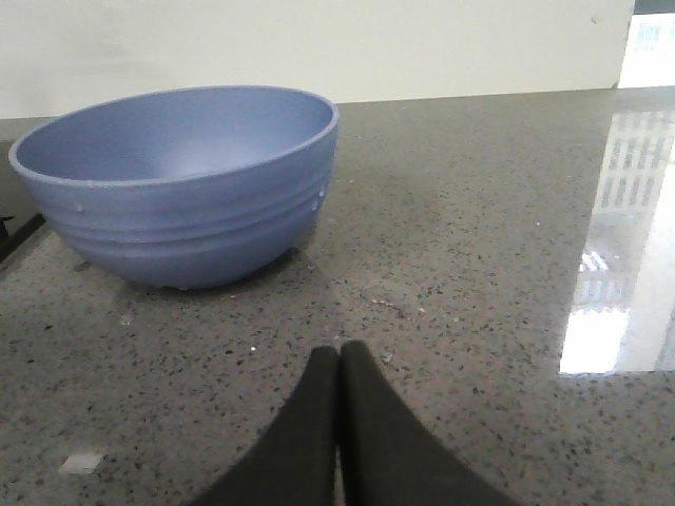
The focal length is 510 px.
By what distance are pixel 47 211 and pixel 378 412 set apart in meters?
0.180

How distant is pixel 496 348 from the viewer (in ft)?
0.687

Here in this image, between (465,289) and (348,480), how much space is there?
163 mm

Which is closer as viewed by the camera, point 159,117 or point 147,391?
point 147,391

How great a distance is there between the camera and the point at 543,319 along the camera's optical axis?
22.3cm

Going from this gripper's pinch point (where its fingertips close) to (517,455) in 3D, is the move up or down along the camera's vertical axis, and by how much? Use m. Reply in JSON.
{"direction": "down", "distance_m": 0.036}

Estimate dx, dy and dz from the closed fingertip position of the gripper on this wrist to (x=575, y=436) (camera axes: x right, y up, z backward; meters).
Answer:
(0.076, -0.032, -0.054)

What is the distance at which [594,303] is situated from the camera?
232 millimetres

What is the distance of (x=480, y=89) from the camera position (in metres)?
0.536

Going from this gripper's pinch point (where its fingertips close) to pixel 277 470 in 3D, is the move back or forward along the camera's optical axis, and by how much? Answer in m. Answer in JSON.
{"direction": "back", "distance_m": 0.049}

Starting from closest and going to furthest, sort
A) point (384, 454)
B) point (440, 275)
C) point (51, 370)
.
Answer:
point (384, 454)
point (51, 370)
point (440, 275)

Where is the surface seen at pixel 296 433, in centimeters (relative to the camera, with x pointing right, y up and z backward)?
(-0.7, -2.9, -7.8)

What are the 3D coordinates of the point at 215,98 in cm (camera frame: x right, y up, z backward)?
(-7.5, 8.6, -30.9)

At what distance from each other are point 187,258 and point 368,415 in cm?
14.8

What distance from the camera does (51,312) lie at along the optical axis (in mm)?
247

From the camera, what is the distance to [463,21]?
19.81 inches

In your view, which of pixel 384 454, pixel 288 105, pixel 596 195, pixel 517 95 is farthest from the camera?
pixel 517 95

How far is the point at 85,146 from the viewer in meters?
0.279

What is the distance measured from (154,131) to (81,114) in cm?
4.1

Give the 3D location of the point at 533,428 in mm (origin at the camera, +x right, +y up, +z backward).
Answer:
(64, -63, -175)

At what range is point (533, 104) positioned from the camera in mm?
499

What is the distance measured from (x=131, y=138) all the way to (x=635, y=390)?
27.8 cm

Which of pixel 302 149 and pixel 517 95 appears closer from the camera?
pixel 302 149

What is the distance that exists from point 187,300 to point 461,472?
0.665 feet

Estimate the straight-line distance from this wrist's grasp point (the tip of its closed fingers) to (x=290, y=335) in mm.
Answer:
108

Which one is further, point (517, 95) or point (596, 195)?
point (517, 95)

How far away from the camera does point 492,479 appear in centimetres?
15.9
